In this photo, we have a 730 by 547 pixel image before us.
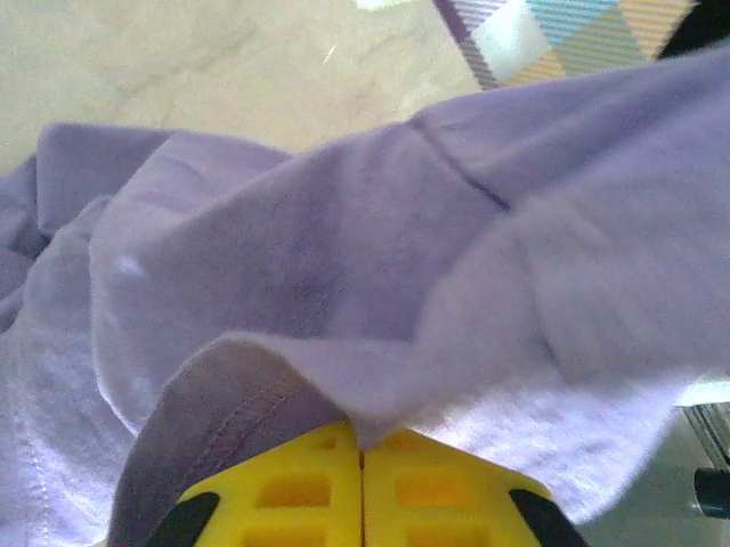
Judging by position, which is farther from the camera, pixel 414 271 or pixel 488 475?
pixel 414 271

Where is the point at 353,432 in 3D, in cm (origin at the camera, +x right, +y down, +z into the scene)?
(-0.1, 2.9, 8.2)

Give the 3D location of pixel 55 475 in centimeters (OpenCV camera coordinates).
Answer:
(-10.0, 6.7, 14.7)

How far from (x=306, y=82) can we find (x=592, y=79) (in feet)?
1.250

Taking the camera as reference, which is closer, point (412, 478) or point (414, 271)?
point (412, 478)

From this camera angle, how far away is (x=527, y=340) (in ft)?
0.253

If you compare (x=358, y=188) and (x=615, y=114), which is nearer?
(x=615, y=114)

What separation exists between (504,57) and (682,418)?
0.644m

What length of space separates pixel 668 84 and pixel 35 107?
0.340 meters

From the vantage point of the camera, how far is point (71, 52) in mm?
305

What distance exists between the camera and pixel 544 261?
0.080 meters

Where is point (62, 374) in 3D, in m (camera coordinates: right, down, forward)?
(-0.100, 0.034, 0.150)

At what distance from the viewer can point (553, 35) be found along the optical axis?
60.1 cm

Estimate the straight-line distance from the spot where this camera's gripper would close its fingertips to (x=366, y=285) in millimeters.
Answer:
35

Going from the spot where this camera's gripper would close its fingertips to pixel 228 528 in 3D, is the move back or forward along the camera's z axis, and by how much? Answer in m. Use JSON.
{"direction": "back", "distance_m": 0.037}

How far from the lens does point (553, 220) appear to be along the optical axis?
0.267 ft

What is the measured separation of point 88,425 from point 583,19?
27.01 inches

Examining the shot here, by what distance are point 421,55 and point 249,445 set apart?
0.560 metres

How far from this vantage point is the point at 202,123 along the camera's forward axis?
0.349 meters

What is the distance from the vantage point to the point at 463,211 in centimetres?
9.4

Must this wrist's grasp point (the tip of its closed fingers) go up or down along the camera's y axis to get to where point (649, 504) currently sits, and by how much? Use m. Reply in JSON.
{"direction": "down", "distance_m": 0.275}

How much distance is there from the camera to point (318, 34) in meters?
0.454

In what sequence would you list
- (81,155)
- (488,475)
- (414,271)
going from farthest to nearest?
(81,155) → (414,271) → (488,475)

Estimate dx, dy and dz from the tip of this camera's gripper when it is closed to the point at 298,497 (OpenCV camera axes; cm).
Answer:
(-1.0, 0.0, -2.2)

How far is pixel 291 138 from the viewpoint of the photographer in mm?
398

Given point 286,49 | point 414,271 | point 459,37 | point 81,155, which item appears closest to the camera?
point 414,271

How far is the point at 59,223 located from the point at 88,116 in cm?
11.0
